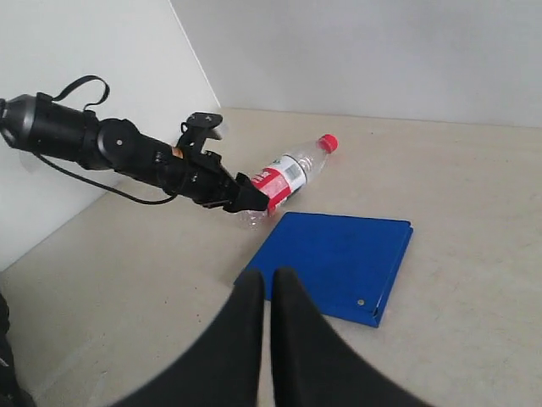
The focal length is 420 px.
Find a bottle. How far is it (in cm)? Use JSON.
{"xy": [300, 164], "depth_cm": 69.9}
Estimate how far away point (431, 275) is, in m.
0.47
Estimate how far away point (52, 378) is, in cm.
56.2
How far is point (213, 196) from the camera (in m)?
0.57
